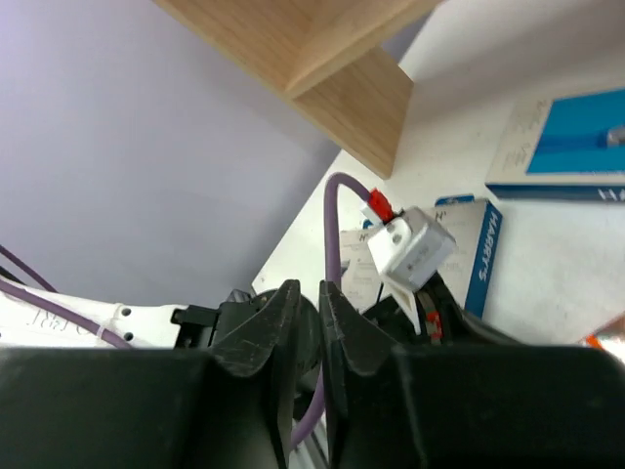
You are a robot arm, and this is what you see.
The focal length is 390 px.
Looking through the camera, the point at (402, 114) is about 63 centimeters away.
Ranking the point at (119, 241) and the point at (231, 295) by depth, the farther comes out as the point at (231, 295).
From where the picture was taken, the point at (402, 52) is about 76 centimeters away.
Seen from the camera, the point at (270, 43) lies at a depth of 48 centimeters.
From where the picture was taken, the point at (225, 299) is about 82 centimeters away.
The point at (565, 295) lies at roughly 33 centimeters from the camera.
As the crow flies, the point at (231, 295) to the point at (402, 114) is 49 centimeters.
